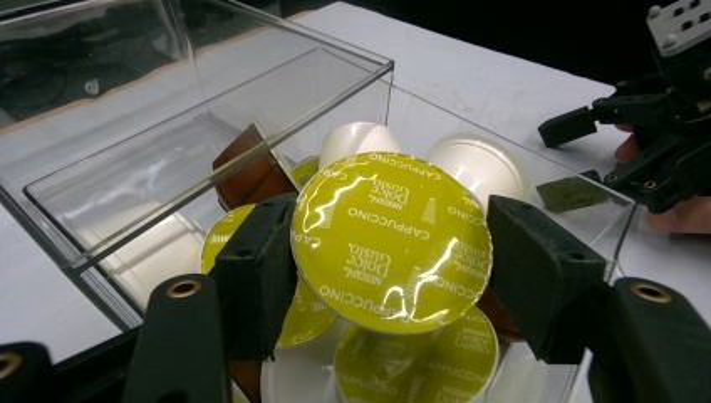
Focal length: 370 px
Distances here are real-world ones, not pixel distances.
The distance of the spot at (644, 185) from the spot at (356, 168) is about 24.3 centimeters.
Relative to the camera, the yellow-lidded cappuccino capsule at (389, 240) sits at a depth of 8.8 centimeters.
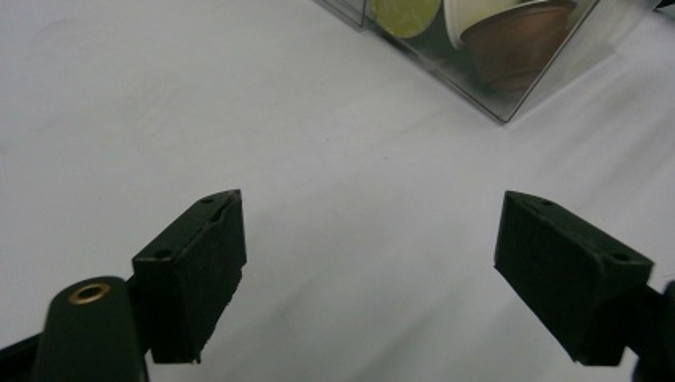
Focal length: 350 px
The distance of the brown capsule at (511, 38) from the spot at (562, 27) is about 2.8 centimeters.
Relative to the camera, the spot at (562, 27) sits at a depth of 20.0 centimeters.
